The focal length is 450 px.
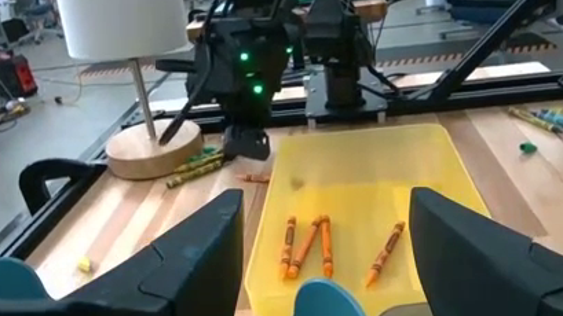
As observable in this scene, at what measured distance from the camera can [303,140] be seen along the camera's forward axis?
0.517 metres

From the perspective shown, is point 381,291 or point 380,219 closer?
point 381,291

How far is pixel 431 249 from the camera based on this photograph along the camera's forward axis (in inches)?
3.62

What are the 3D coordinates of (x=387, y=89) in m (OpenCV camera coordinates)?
(0.174, -0.112, 0.724)

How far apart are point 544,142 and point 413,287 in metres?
0.313

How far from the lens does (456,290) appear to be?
0.083 m

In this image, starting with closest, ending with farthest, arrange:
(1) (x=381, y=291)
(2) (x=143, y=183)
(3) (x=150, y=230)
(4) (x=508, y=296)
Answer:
(4) (x=508, y=296), (1) (x=381, y=291), (3) (x=150, y=230), (2) (x=143, y=183)

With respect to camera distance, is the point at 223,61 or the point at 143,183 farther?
the point at 143,183

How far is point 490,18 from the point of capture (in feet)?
8.413

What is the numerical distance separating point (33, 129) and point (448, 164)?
3.787 m

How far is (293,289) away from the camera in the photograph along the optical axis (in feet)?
1.312

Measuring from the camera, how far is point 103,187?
2.066 ft

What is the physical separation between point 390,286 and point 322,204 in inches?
5.72

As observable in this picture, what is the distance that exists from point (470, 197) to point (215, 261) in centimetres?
37.1

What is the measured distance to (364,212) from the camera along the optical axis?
486 millimetres

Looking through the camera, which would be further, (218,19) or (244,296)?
(218,19)

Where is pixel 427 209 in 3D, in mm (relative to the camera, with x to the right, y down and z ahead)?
(30, 11, 93)

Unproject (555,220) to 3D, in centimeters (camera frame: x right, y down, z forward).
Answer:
(26.4, 6.0, 42.5)

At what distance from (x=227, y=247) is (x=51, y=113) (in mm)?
4324

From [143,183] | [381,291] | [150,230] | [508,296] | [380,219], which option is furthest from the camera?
[143,183]

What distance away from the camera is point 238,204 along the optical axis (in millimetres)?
95

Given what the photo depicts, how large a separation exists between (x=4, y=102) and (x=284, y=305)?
14.577 ft

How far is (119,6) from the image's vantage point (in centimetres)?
51.3
